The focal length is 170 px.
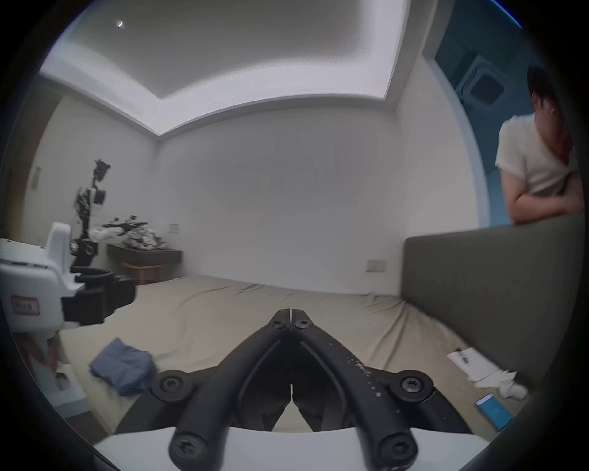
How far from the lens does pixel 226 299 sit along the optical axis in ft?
3.486

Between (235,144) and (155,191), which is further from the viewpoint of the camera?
(155,191)

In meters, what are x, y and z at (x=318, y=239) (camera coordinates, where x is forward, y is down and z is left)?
(1.468, 0.026, -0.206)

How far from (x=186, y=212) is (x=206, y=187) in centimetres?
38.2

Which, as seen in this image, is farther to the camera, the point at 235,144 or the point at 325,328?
the point at 235,144

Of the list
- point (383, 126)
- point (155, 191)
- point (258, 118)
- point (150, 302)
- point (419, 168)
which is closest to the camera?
point (150, 302)

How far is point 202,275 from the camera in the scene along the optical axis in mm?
1616

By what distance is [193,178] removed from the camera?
1739 mm

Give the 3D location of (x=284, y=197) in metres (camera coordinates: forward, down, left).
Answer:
(1.536, -0.345, 0.091)

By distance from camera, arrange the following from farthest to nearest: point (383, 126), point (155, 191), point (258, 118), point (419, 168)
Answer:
point (155, 191) > point (258, 118) > point (383, 126) > point (419, 168)

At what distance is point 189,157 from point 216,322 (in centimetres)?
198.6

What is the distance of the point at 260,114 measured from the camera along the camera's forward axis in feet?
5.373

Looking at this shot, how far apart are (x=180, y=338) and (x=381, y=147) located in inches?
78.66

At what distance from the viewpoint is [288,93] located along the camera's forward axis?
4.760ft

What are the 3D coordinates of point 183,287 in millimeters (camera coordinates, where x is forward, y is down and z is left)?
(1152, 405, 876)

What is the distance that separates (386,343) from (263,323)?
588mm

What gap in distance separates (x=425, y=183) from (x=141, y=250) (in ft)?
8.266

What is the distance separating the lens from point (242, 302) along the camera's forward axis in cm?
105.7

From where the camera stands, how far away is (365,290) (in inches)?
54.26

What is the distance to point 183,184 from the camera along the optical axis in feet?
5.788

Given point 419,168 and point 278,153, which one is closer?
point 419,168

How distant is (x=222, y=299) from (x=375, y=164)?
1672 mm

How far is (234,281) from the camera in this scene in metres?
1.562
